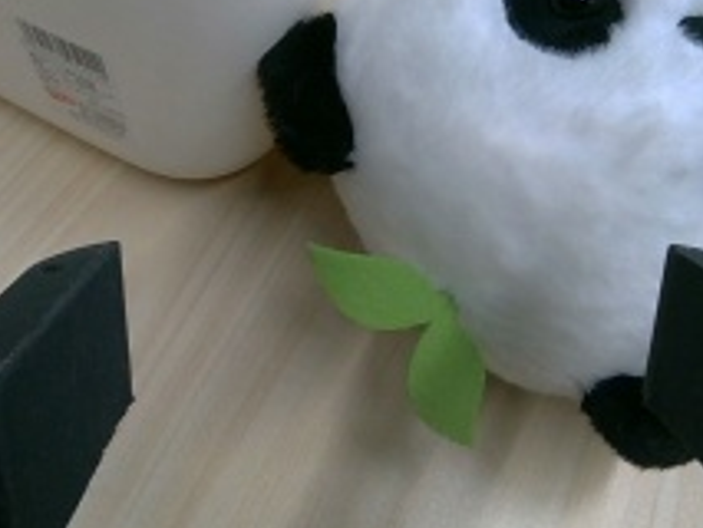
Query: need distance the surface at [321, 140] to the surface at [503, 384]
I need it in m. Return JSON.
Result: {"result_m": 0.091}
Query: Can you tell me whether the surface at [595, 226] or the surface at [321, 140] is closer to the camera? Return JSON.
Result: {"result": "surface at [595, 226]"}
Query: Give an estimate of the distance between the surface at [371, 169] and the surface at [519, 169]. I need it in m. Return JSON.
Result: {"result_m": 0.035}
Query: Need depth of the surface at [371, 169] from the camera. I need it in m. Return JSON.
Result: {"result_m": 0.156}
